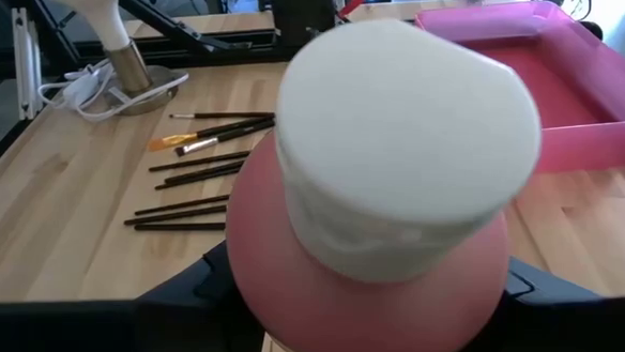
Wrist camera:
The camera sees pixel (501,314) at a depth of 6 centimetres.
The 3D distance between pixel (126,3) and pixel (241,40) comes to 17 centimetres.
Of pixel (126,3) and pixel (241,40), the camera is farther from pixel (241,40).
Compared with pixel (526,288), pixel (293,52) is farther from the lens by 46 centimetres.
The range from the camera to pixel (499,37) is 49 centimetres.
